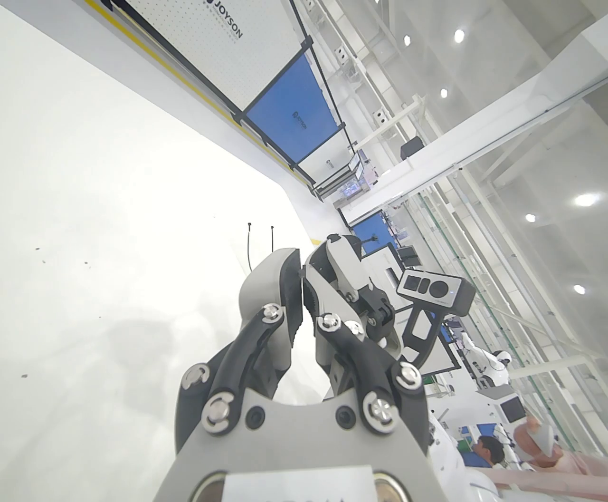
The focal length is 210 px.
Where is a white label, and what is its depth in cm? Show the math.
Location: (336, 483)
Edges: (224, 483), (373, 483)
Apparent size = 373 - 224 = 149 px
Physical size ≈ 3.3 cm
Depth = focal length · physical size / apparent size = 210 · 3.3 / 149 = 4.7 cm
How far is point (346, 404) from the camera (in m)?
0.063
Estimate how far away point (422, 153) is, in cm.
280.7
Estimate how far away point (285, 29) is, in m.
1.396
